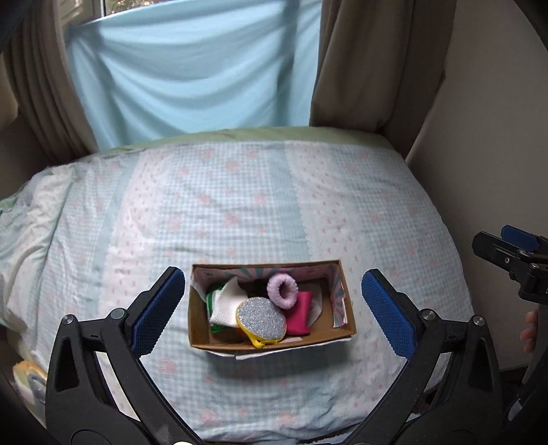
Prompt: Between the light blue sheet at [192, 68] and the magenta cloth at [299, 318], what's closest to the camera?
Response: the magenta cloth

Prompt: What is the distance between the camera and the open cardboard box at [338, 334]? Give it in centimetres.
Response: 36.0 cm

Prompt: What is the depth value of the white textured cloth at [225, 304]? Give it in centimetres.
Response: 40.2 cm

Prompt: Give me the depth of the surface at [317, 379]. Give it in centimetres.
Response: 35.9 cm

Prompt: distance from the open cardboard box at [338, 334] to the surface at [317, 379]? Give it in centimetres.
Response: 13.9 cm

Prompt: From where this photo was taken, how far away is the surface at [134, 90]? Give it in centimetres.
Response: 68.6 cm

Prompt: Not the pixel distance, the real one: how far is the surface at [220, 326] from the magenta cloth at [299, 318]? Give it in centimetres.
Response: 17.1 cm

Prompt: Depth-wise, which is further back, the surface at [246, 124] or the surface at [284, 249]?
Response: the surface at [246, 124]

